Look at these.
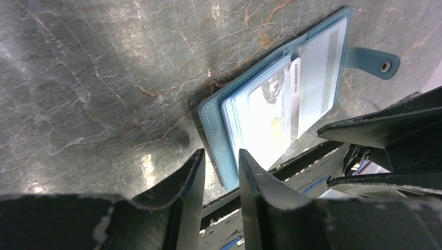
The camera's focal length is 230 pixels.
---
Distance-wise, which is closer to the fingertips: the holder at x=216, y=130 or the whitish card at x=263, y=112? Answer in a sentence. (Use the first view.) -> That's the holder.
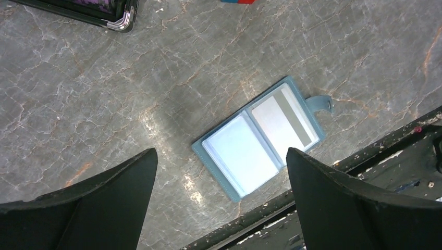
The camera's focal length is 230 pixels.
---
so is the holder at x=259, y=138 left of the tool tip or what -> no
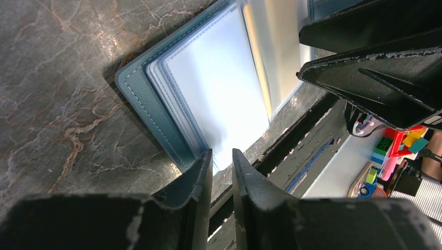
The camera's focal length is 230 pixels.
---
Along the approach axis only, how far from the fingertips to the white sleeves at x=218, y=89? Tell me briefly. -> About 2.0cm.
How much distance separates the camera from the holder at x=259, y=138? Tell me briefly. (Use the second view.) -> Close to 29.4cm.
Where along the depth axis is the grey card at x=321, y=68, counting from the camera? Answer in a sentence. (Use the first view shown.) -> Its depth is about 18.8cm.
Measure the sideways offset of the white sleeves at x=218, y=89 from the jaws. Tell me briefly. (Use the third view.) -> Around 0.1cm left.
